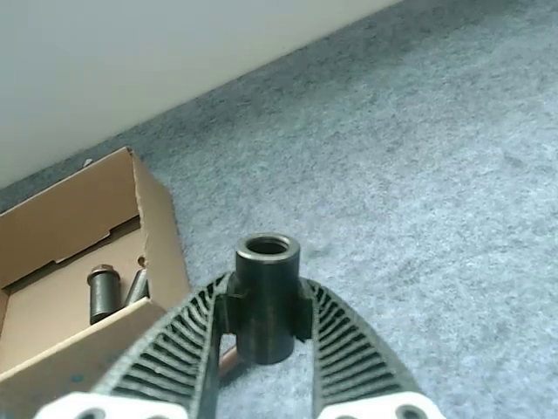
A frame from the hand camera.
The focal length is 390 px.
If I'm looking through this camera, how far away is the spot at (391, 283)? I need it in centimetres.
20.9 centimetres.
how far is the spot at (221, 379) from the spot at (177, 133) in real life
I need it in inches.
10.4 inches.
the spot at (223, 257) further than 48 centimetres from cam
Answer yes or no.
No.
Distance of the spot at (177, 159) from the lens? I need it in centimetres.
36.6 centimetres.
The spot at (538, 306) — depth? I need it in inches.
7.0 inches.
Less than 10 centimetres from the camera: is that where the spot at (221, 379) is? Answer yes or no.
No.
